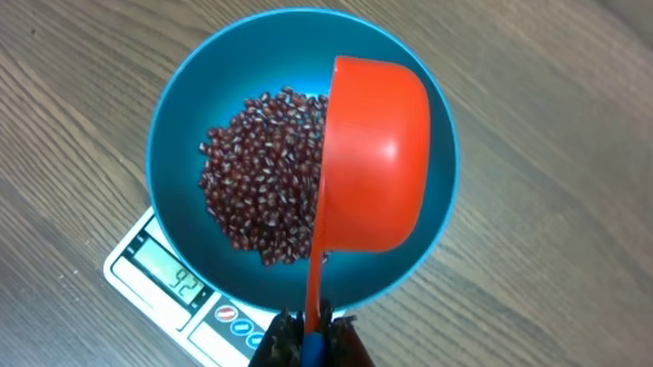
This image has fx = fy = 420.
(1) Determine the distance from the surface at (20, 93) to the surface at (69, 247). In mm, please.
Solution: 126 mm
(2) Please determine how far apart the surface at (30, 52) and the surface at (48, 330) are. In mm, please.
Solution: 213 mm
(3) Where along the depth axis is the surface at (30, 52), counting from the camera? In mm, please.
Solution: 324 mm
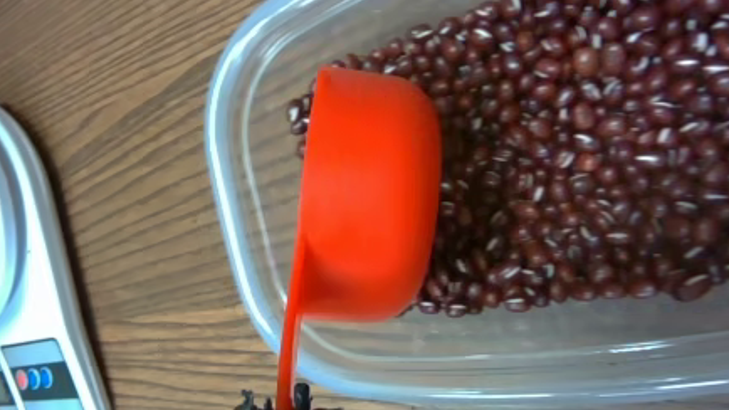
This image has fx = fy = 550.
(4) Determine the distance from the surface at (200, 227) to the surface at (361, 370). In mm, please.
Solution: 145 mm
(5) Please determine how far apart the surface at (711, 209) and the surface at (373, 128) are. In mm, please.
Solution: 88 mm
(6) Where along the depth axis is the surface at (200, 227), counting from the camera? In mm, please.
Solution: 265 mm
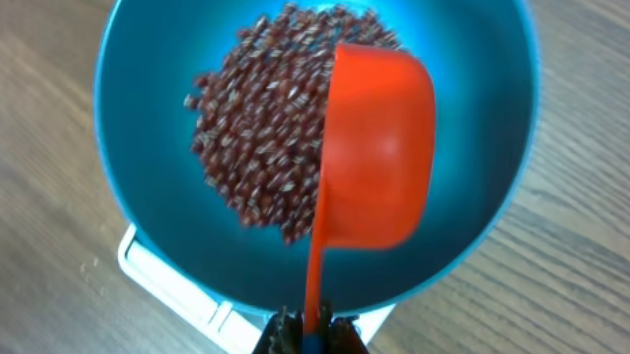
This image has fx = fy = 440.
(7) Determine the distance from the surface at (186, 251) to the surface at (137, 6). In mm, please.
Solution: 102 mm
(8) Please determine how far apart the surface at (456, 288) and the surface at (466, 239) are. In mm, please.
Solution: 105 mm
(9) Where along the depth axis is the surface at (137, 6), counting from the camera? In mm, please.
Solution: 179 mm
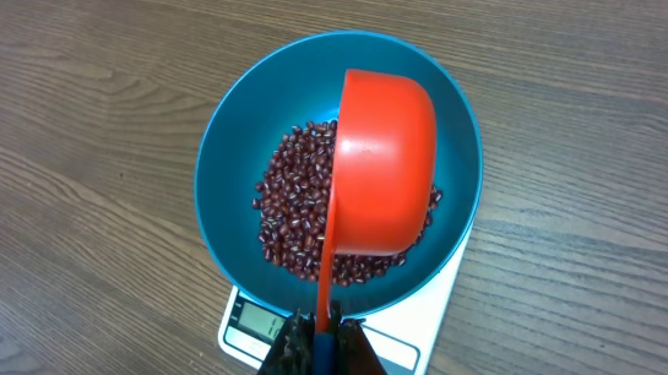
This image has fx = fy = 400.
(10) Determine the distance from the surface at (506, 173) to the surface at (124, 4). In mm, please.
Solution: 445 mm
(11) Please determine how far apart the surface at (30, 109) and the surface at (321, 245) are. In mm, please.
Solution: 409 mm
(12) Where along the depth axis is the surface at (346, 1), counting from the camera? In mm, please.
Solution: 372 mm
